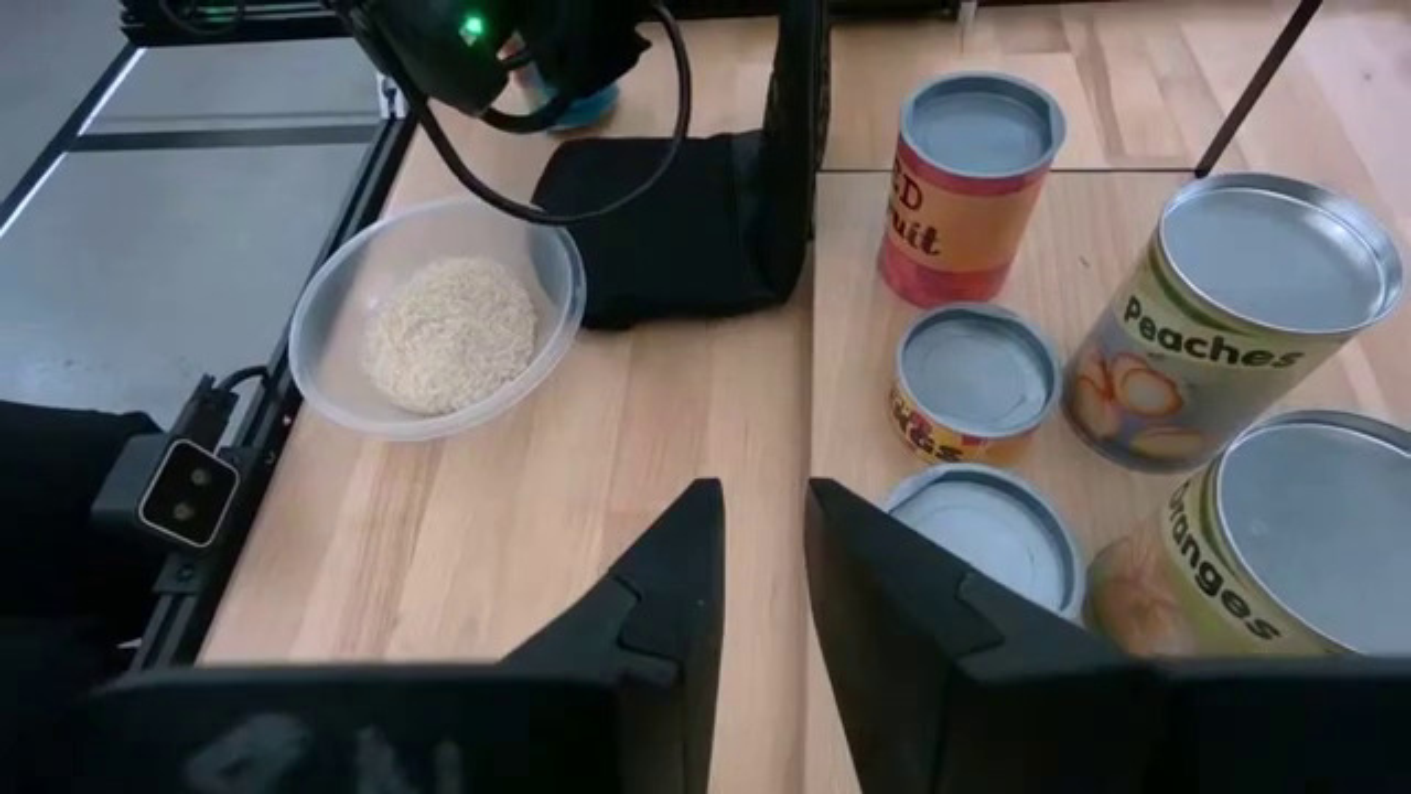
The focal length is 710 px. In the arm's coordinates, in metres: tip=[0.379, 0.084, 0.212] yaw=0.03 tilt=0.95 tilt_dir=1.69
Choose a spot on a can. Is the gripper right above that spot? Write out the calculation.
Can: at (1266, 276)
Where the gripper would land: (789, 735)
Error right in the image ≈ 0.158 m
Error up in the image ≈ 0.109 m
Image right, in the arm's axes = (cos(yaw), sin(yaw)) = (cos(0.03), sin(0.03)) = (1.000, 0.030)
Image up, in the arm's axes = (-sin(yaw), cos(yaw)) = (-0.030, 1.000)
Move = error right * image right + error up * image up = 0.158 * (1.000, 0.030) + 0.109 * (-0.030, 1.000) = (0.155, 0.114) m
Target = tip + move = (0.379, 0.084) + (0.155, 0.114) = (0.534, 0.198) m
Length of the move = sqrt(0.155^2 + 0.114^2) = 0.192 m
Lined up (within 0.02 m)? 0.192 >= 0.02, so no
